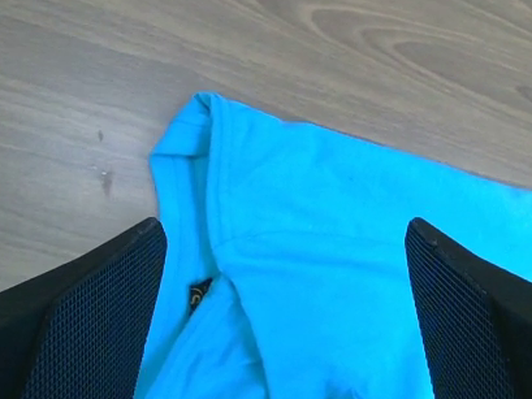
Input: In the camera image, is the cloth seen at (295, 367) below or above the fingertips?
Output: below
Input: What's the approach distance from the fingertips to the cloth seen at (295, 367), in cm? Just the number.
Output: 1.4
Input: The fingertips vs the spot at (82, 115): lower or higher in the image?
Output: lower
